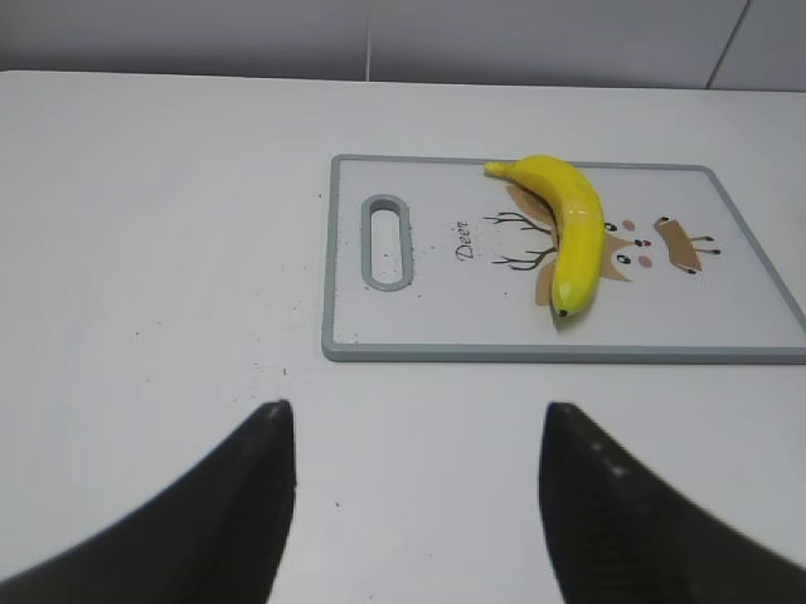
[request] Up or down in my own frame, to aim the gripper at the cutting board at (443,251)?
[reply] down
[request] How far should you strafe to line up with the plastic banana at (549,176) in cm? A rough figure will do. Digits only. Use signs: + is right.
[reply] 11
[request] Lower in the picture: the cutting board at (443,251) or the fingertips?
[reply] the fingertips
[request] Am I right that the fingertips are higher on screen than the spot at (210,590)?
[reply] yes
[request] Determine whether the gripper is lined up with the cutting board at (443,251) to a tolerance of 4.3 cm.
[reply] no
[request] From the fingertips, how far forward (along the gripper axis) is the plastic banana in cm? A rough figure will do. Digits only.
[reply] 41
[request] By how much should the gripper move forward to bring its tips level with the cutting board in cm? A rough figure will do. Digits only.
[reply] 37
